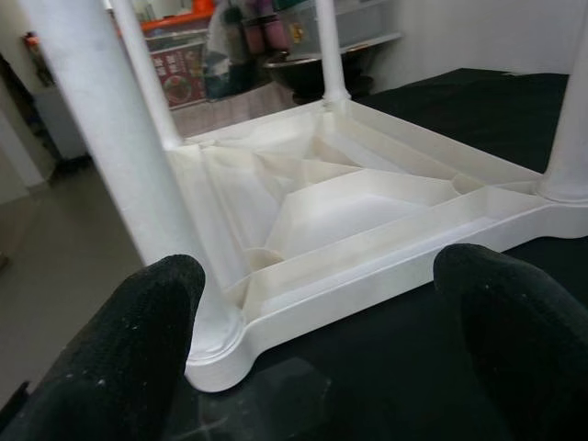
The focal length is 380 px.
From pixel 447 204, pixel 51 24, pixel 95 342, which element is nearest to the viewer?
pixel 95 342

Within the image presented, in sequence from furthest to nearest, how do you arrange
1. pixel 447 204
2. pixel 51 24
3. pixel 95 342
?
pixel 447 204 > pixel 51 24 > pixel 95 342

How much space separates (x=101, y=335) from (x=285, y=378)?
21.3cm

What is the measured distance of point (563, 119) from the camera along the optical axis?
0.976ft

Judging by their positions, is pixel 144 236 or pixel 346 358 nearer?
pixel 144 236

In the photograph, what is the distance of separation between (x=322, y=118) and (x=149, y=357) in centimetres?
61.2

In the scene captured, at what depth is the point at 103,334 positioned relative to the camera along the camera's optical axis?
6.5 centimetres

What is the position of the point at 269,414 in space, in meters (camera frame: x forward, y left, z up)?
(0.239, 0.017, -0.120)

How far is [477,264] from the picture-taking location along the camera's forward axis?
8.6cm

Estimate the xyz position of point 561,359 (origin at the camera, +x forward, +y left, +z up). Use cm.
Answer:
(6.1, -4.2, -2.2)

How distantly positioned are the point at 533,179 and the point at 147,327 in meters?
0.355

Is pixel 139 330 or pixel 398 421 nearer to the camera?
pixel 139 330

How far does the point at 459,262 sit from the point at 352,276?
0.193 m

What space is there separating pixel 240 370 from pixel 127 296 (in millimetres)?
193

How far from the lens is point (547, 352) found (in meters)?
0.064

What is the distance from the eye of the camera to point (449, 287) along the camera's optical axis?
0.095m

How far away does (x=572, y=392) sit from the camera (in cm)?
6.0

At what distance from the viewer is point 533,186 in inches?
12.92

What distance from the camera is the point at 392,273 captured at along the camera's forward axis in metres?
0.282

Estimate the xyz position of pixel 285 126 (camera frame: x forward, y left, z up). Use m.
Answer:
(0.647, 0.020, 0.155)

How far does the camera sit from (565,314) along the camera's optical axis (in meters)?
0.065

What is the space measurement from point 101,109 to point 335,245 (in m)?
0.183
